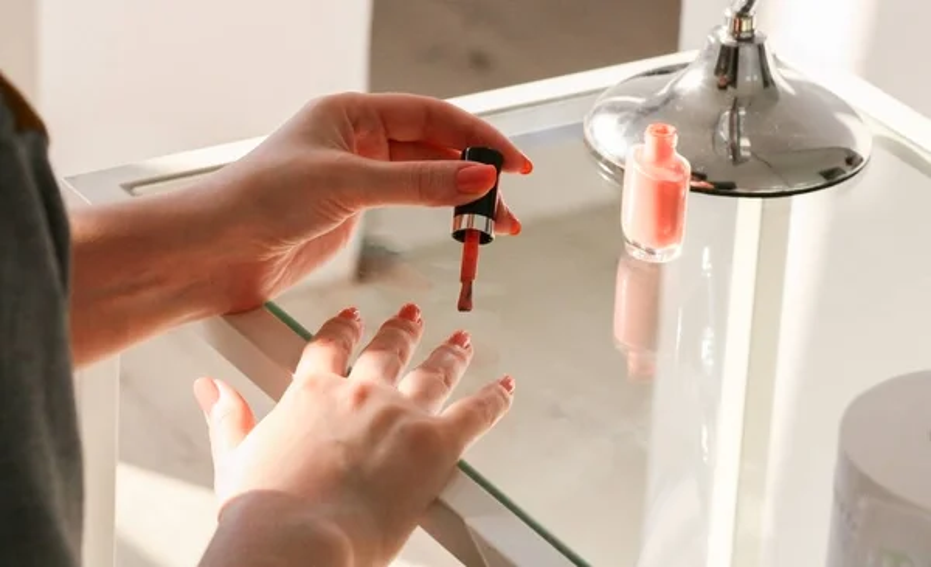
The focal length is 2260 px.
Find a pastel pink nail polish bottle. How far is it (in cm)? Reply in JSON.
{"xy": [655, 196], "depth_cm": 91.0}
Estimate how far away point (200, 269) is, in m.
0.87
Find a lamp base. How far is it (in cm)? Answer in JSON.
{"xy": [734, 121], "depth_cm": 93.8}
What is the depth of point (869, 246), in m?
0.93
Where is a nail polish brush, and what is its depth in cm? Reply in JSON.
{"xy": [475, 222], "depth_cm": 88.4}
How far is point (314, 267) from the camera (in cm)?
90.9
